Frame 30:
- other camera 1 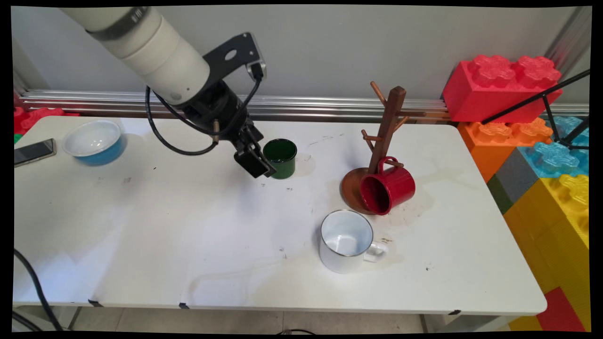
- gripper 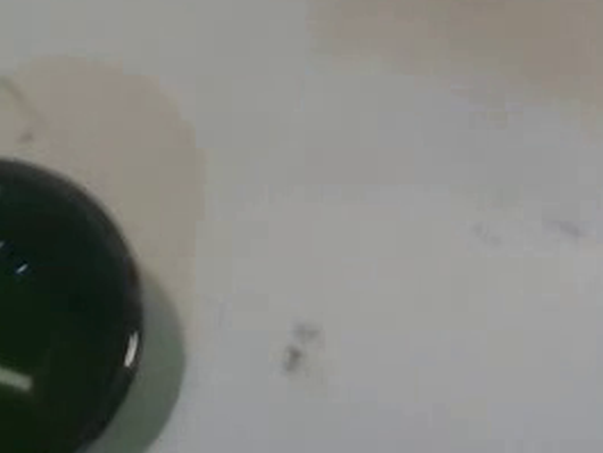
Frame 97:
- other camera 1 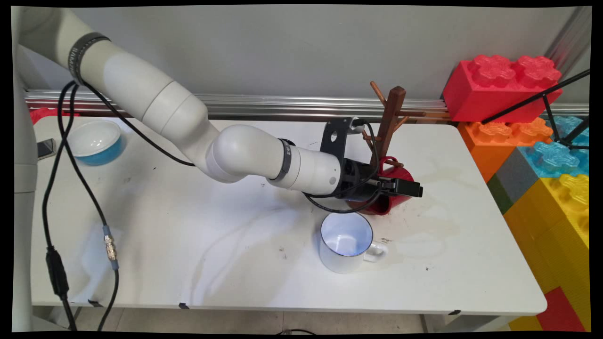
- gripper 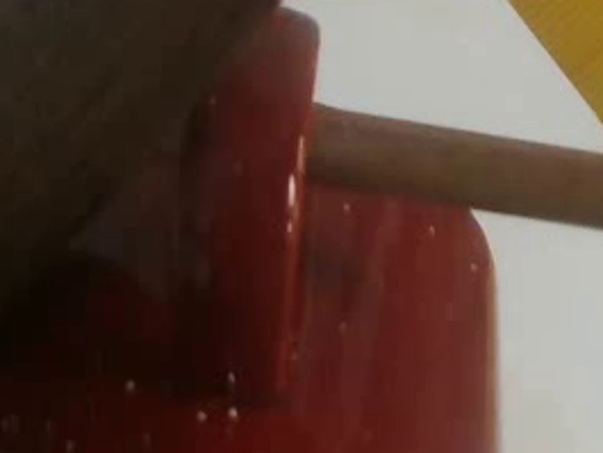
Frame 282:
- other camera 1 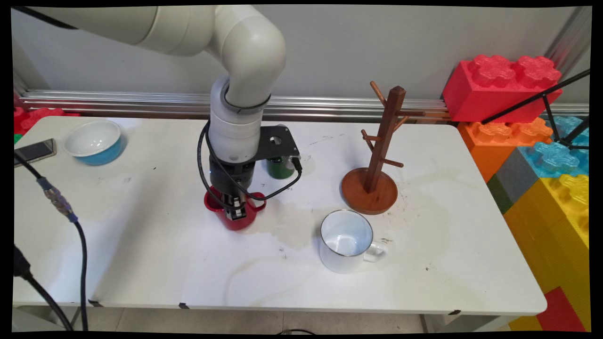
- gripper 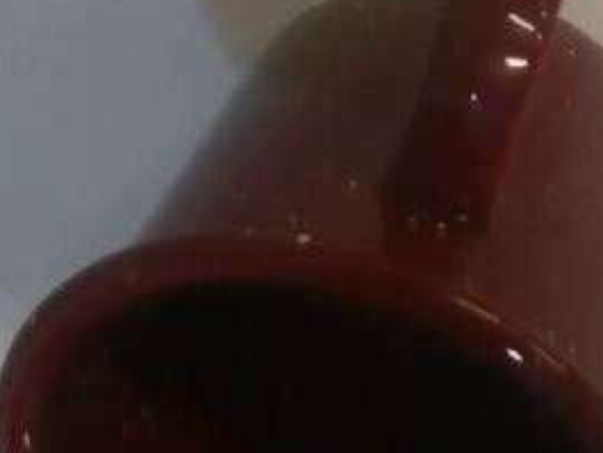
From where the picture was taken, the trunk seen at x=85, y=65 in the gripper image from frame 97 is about 5.8 inches away.
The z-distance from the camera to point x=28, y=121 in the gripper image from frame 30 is 17.0 inches.
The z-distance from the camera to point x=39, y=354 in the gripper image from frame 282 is 6.6 inches.
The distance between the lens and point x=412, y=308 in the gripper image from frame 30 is 15.9 inches.
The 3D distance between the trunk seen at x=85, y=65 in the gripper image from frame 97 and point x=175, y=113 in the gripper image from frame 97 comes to 0.5 inches.
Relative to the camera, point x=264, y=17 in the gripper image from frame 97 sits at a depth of 5.6 inches.
